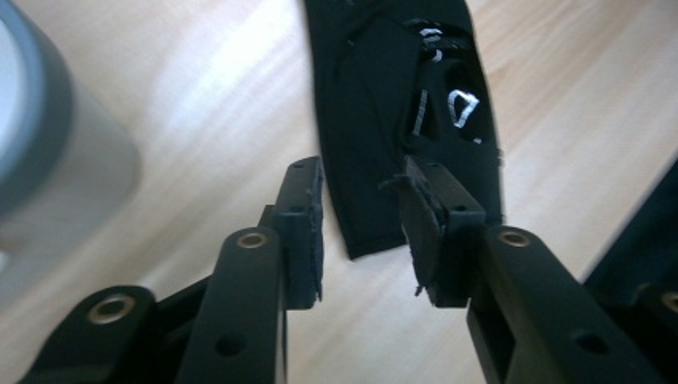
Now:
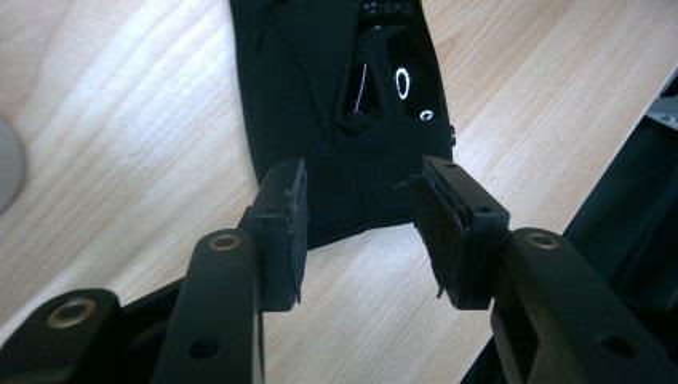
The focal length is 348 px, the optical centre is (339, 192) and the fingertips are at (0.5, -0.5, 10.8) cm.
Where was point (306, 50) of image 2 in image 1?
[374, 78]
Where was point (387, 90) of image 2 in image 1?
[444, 115]
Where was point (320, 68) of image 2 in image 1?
[386, 94]
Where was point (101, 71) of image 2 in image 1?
[200, 93]
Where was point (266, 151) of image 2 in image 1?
[338, 166]
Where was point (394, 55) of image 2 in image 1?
[450, 84]
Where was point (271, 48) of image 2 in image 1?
[345, 77]
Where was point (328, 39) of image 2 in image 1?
[393, 68]
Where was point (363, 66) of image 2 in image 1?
[423, 93]
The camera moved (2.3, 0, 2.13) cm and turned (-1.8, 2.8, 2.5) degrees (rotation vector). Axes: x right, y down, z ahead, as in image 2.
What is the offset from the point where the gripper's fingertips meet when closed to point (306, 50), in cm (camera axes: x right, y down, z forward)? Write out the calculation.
In image 1: (374, 78)
Lens distortion: small
Corrected for the turn = (374, 78) rotated by (1.8, -2.8, -2.5) degrees = (352, 65)
Disparity in x = 352 - 306 = 46 px
Pixels from centre = 352 - 339 = 13 px
Depth = (focal length * move right - pixels from centre * move ahead) / disparity = (348 * 2.3 - 13 * 2.13) / 46 = (800.4 - 27.69) / 46 = 772.71 / 46 = 16.8 cm
Right of the camera = (x - centre x) * depth / focal length = (306 - 339) * 16.8 / 348 = -1.6 cm
Down from the camera = (y - centre y) * depth / focal length = (50 - 192) * 16.8 / 348 = -6.9 cm
From the fingertips = (right, down, depth) - fingertips = (-1.6, -6.9, 16.8) - (0.5, -0.5, 10.8) = (-2.1, -6.4, 6.0) cm
Between the fingers? no
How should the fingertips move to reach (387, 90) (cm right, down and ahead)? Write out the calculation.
In image 1: (444, 115)
Lens distortion: small
Corrected for the turn = (444, 115) rotated by (1.8, -2.8, -2.5) degrees = (423, 100)
Disparity in x = 423 - 387 = 36 px
Pixels from centre = 423 - 339 = 84 px
Depth = (focal length * move right - pixels from centre * move ahead) / disparity = (348 * 2.3 - 84 * 2.13) / 36 = (800.4 - 178.92) / 36 = 621.48 / 36 = 17.3 cm
Right of the camera = (x - centre x) * depth / focal length = (387 - 339) * 17.3 / 348 = 2.4 cm
Down from the camera = (y - centre y) * depth / focal length = (90 - 192) * 17.3 / 348 = -5.1 cm
From the fingertips = (right, down, depth) - fingertips = (2.4, -5.1, 17.3) - (0.5, -0.5, 10.8) = (1.9, -4.6, 6.5) cm
Between the fingers? no
